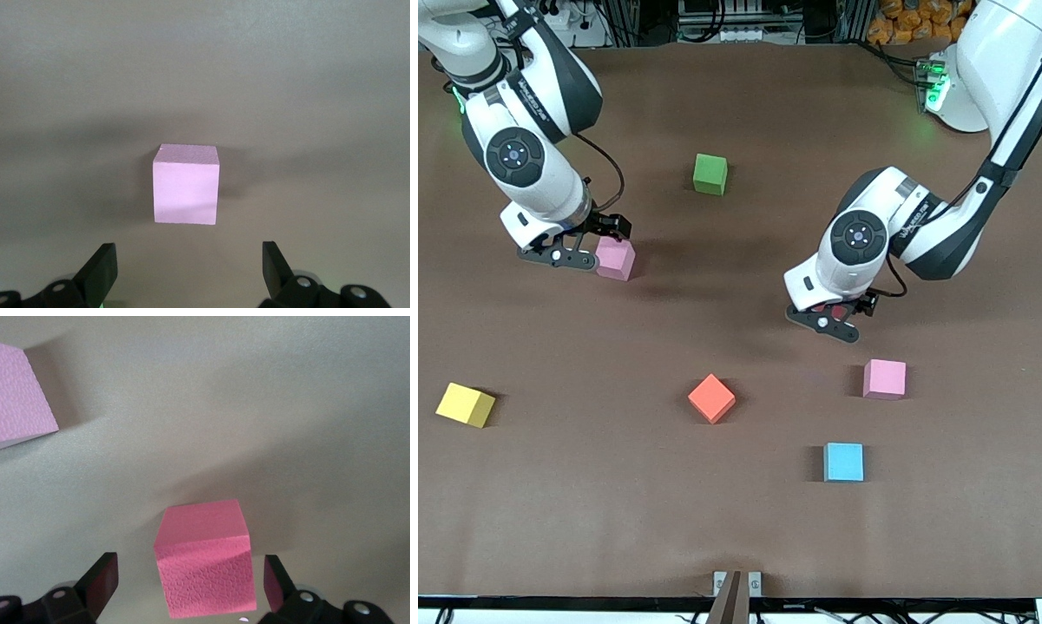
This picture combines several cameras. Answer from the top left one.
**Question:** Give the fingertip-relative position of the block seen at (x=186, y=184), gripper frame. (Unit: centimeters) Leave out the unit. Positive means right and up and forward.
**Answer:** (-0.6, 2.9, 5.3)

